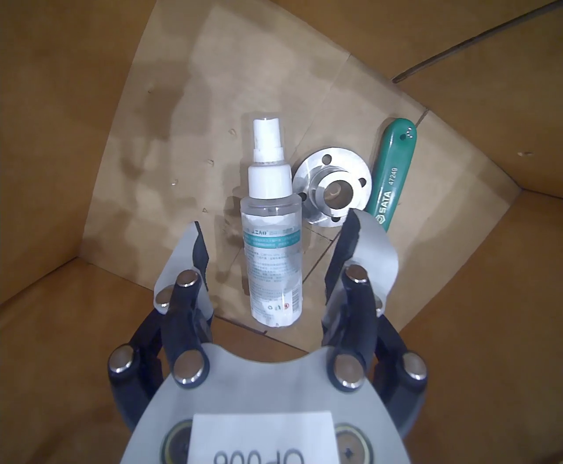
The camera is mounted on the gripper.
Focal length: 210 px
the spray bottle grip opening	0.03 m
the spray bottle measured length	0.13 m
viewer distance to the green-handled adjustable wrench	0.13 m
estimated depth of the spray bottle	0.12 m
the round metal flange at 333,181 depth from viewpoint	0.13 m
